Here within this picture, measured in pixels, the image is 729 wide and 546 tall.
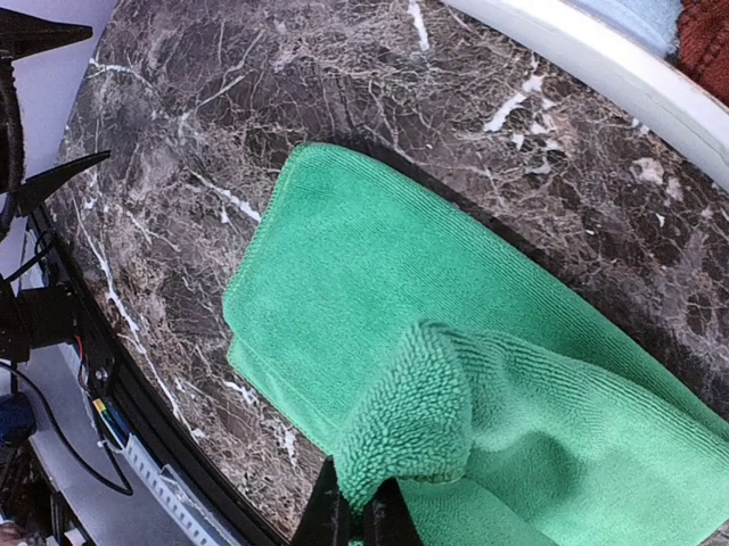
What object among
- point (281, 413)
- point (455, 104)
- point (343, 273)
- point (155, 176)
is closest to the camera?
point (455, 104)

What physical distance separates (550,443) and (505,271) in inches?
2.92

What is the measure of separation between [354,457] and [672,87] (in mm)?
120

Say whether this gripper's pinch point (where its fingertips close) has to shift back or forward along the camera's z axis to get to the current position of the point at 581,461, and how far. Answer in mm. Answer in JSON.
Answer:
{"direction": "forward", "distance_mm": 34}

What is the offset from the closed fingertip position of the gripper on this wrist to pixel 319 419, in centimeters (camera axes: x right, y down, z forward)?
(-2.0, 3.3, 12.3)

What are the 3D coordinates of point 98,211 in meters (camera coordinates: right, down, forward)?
(-0.246, -0.060, 0.318)

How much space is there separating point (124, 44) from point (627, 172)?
1.374ft

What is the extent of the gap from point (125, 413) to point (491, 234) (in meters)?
0.370

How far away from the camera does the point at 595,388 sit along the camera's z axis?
11.5 cm

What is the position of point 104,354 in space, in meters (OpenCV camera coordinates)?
(-0.241, 0.078, 0.318)

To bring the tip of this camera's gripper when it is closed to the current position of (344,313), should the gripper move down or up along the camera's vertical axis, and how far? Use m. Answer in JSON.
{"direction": "up", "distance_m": 0.031}

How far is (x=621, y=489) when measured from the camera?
0.124 meters

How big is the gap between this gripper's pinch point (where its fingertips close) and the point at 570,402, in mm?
80

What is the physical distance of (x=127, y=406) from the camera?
1.066 ft

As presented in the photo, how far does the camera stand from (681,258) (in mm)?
132

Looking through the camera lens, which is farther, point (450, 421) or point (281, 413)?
point (281, 413)

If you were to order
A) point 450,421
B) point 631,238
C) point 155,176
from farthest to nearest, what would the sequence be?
point 155,176, point 631,238, point 450,421

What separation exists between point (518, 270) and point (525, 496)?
97 millimetres

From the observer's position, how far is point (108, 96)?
0.305 meters

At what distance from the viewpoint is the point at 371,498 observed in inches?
2.83

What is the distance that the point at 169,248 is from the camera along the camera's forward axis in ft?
0.885

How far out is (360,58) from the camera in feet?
0.626

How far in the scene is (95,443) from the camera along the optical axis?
37.4 cm

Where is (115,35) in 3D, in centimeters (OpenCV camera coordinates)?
(-24.7, -24.7, 30.0)

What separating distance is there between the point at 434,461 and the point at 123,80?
1.272ft

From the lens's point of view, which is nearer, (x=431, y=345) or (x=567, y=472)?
(x=431, y=345)
